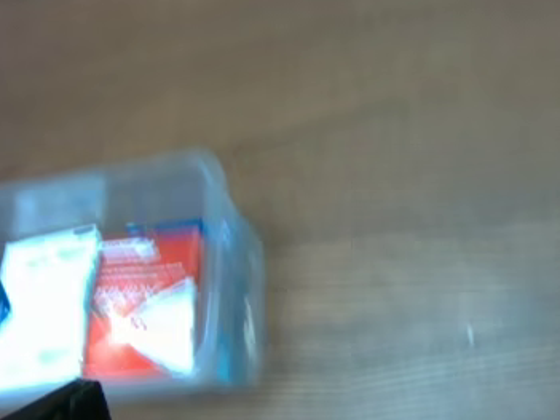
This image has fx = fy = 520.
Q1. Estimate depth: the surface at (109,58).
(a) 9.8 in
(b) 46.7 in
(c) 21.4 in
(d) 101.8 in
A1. c

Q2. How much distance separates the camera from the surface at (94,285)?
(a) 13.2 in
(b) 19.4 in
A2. a

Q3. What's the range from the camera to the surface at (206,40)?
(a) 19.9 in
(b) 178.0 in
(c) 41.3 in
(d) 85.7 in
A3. a

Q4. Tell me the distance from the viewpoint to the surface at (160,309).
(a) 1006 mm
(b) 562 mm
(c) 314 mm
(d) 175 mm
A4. c

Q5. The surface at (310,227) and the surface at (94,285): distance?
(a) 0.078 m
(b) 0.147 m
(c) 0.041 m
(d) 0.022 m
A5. b

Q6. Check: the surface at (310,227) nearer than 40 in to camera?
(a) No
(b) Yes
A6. b

